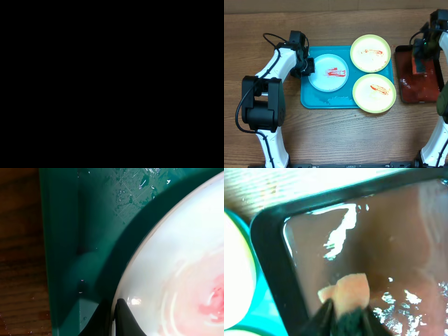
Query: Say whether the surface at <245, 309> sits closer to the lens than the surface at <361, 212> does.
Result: no
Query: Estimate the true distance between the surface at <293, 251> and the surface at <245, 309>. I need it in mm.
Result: 85 mm
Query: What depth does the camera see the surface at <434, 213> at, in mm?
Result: 134 mm
